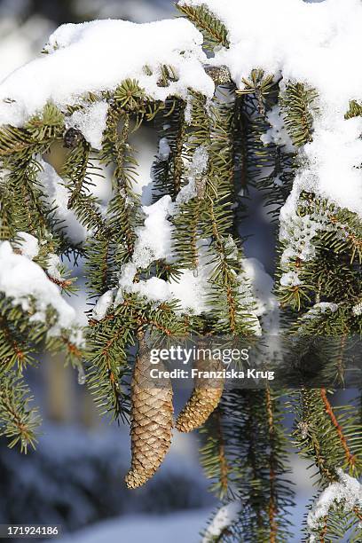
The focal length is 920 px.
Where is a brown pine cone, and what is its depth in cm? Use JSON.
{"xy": [148, 421], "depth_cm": 79.9}
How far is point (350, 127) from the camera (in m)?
0.794
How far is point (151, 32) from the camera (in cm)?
80.2
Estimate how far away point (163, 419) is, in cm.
80.0
